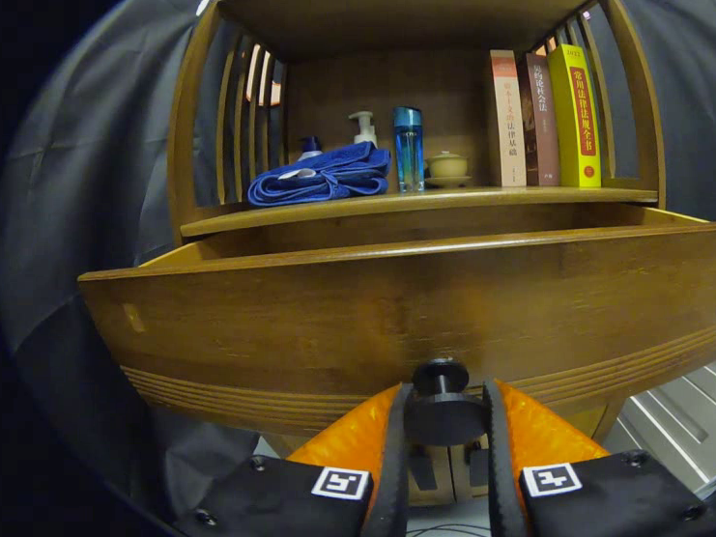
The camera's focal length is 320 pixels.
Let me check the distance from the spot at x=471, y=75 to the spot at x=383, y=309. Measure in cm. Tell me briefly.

Roughly 65.8 cm.

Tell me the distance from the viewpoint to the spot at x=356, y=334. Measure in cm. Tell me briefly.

About 14.5 cm.

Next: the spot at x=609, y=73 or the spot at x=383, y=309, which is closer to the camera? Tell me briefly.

The spot at x=383, y=309, it seems.

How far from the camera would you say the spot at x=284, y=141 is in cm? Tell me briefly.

The depth is 61.2 cm.

